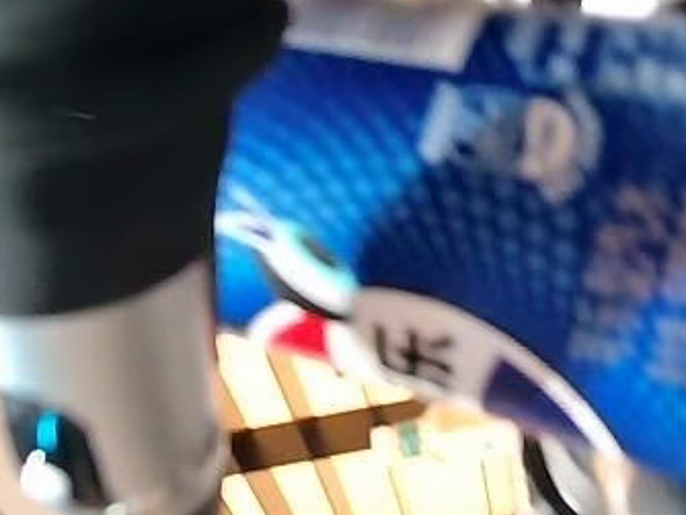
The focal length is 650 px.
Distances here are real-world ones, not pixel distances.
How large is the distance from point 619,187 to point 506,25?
2.9 centimetres

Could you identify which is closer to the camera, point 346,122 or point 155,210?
point 155,210

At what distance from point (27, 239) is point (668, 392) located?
0.077 metres

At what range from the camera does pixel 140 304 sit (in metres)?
0.072

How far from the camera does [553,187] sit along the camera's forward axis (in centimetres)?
8.6

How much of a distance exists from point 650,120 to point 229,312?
2.78 inches

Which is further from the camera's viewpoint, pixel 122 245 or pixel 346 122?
pixel 346 122

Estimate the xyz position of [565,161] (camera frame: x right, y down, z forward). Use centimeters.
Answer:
(3.0, -1.3, 8.5)

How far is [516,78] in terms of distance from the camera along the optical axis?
8.7cm

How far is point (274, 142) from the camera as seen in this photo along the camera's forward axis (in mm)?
95

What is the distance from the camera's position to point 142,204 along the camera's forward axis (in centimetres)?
6.3

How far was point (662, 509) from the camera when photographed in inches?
3.64

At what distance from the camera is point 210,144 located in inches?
2.54

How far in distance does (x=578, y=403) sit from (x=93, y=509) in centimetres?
6.6

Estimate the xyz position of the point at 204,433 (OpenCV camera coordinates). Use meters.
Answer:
(-0.019, 0.023, 0.090)

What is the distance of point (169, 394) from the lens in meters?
0.082
